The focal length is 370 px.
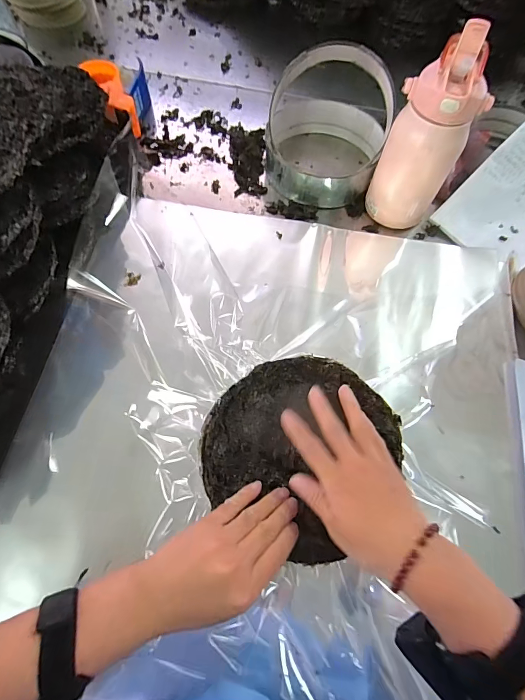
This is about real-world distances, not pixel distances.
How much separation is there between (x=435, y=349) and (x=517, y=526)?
22.7 cm

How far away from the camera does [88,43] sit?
2.499ft

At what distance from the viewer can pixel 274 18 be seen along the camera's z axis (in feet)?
2.773

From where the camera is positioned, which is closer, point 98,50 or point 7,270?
point 7,270

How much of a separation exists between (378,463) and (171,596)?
194 mm

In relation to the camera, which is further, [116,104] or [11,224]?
[116,104]

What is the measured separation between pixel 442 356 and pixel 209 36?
83.0 cm

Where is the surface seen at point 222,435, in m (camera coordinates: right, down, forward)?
(-0.040, 0.086, 0.367)

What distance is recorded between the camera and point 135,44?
2.539 feet

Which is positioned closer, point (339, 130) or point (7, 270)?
point (7, 270)

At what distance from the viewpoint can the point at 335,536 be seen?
0.983 ft

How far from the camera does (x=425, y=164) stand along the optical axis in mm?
489

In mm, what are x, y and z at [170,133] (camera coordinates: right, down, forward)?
(-169, -398, 672)

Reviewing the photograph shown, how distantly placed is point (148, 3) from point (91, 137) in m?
0.578

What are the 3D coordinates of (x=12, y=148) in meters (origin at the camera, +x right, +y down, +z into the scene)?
(-0.263, -0.212, 0.384)

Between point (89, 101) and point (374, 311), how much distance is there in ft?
1.643

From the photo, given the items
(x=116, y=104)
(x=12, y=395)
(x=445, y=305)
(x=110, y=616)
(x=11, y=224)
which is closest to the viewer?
(x=110, y=616)

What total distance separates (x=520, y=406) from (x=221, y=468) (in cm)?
38.7

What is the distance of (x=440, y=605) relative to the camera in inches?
9.72

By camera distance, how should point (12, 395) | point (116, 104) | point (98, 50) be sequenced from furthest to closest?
point (98, 50) → point (116, 104) → point (12, 395)

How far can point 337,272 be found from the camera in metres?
0.634

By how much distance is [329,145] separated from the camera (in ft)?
2.219

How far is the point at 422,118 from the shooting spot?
1.488 ft
